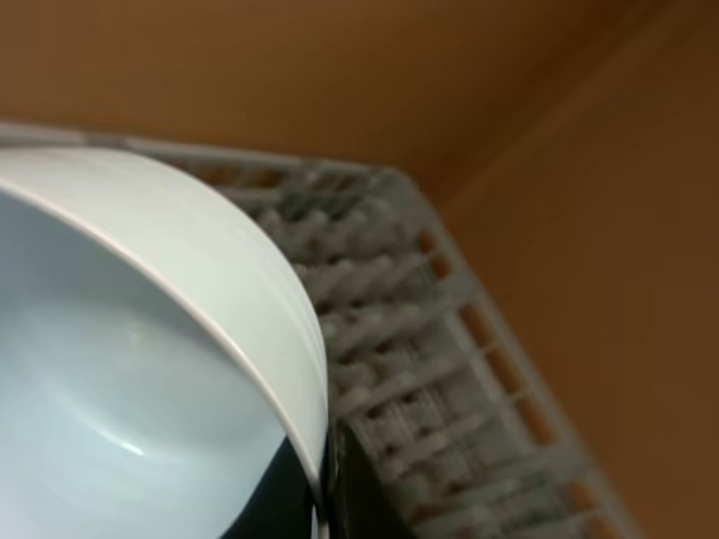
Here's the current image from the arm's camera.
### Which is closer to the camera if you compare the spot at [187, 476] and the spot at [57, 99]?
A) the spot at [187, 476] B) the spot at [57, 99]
A

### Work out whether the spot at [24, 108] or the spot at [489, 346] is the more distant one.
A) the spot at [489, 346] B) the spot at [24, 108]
A

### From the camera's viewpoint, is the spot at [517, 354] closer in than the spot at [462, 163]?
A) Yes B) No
A

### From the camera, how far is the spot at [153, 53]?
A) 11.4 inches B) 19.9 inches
A

